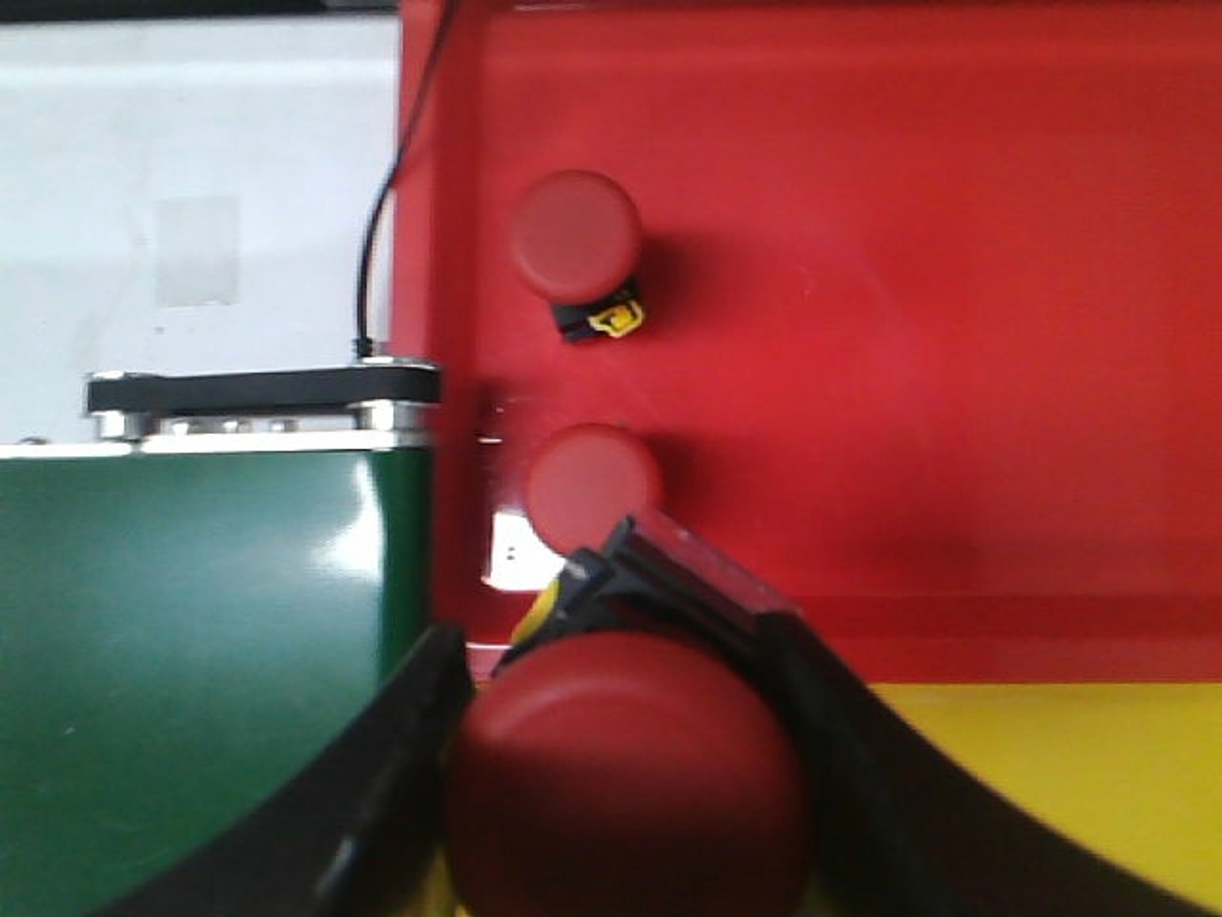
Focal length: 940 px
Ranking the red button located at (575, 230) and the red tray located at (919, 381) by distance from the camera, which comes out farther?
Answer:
The red tray
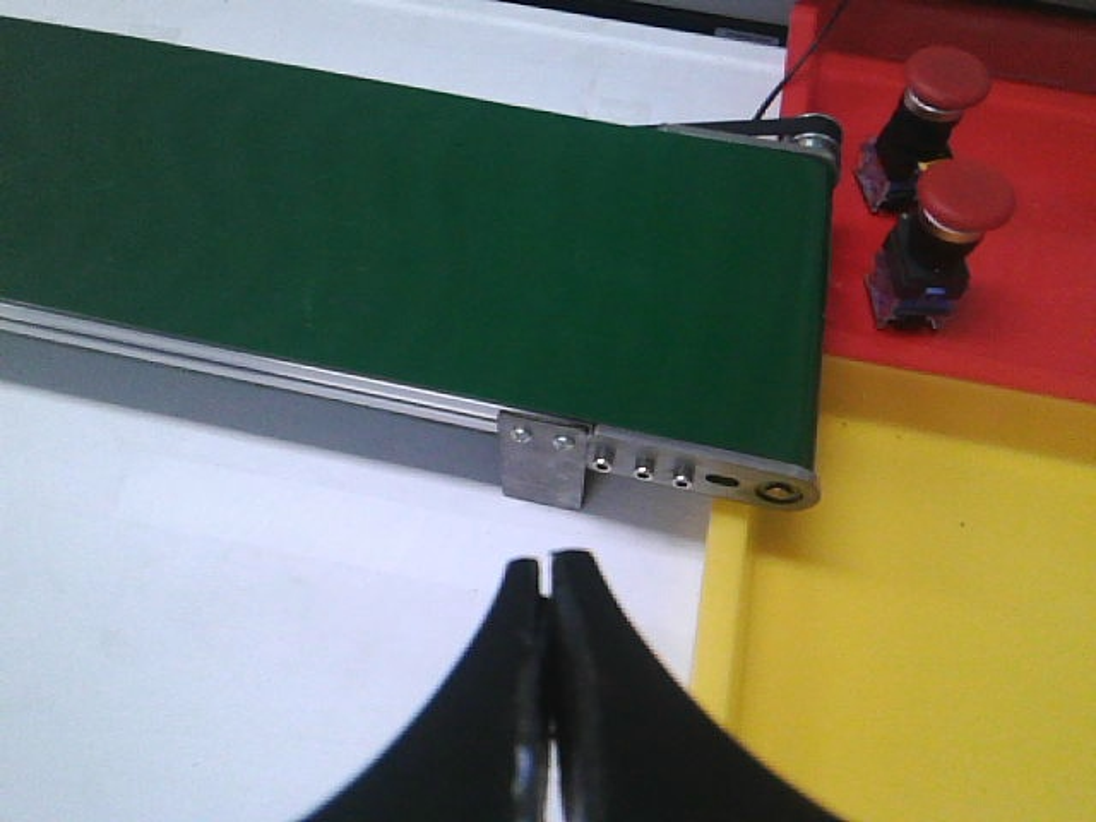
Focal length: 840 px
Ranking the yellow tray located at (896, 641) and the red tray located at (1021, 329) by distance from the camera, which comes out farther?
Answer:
The red tray
